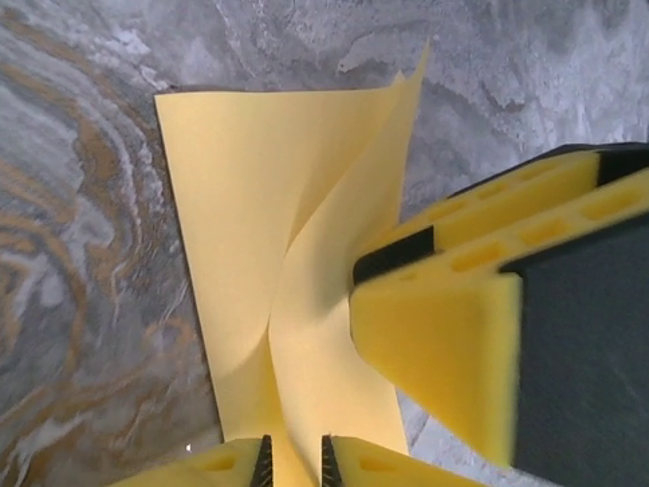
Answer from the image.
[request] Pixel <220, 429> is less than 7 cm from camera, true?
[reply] No.
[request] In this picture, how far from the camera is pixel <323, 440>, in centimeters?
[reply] The depth is 8.7 cm.
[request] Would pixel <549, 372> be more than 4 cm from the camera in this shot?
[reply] Yes.
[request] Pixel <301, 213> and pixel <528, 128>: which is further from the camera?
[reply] I'd go with pixel <528, 128>.
